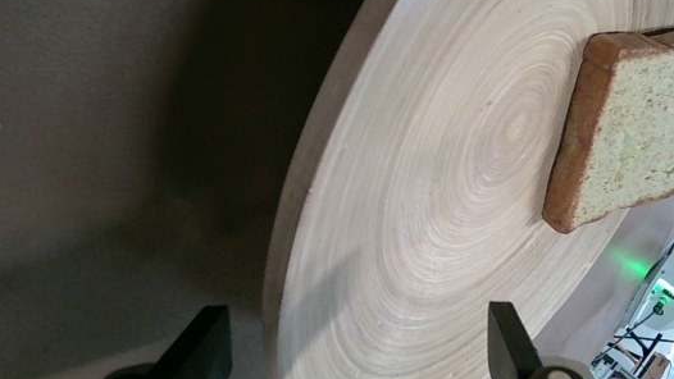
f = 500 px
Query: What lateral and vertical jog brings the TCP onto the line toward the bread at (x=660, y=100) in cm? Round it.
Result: right by 15 centimeters and up by 7 centimeters
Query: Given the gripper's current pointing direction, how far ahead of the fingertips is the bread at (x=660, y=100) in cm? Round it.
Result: approx. 11 centimeters
